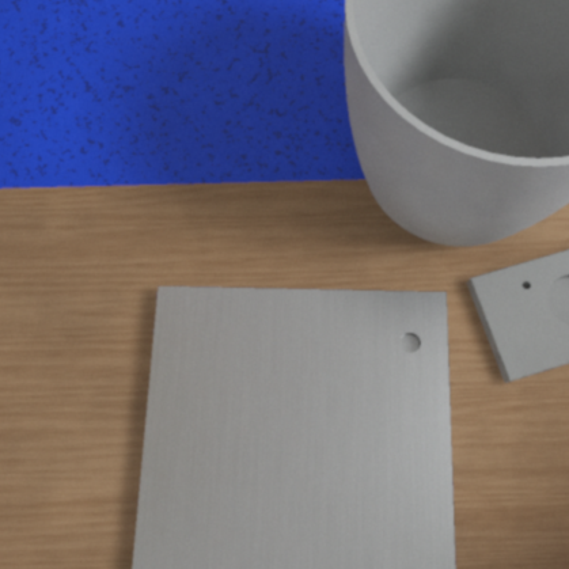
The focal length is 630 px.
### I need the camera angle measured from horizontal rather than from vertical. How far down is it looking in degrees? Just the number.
72

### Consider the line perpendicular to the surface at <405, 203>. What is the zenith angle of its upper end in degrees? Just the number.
81

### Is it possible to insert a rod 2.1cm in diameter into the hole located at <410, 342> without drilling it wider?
no

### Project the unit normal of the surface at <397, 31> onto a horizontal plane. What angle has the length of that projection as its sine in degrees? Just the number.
81

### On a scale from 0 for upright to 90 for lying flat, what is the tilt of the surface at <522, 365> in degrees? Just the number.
90

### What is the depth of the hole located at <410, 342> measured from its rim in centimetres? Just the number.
0.5

